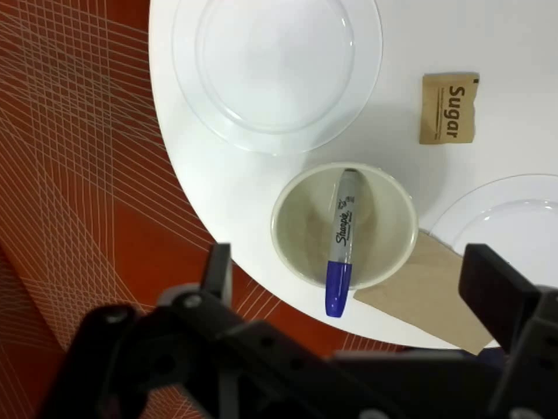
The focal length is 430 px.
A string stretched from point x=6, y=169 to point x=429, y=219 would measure 697 mm.
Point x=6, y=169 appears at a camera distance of 729 mm.
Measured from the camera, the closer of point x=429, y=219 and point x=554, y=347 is point x=554, y=347.
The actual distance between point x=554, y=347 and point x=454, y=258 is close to 378 mm.
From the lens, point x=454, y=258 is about 447 mm away.
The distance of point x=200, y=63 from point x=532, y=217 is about 352 mm.
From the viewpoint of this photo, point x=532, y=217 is 429 mm away.
